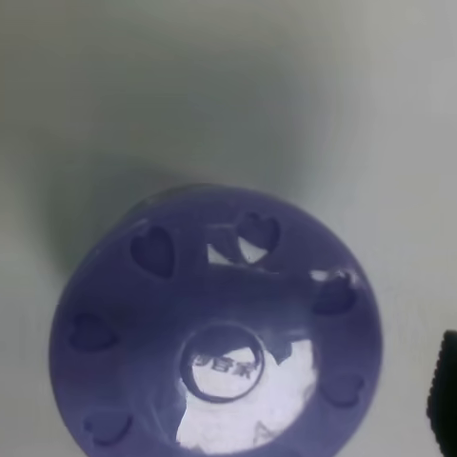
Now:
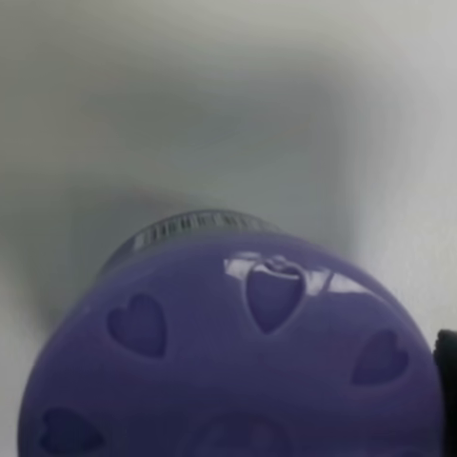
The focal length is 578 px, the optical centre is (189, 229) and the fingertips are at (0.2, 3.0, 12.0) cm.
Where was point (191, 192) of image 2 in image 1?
[194, 172]
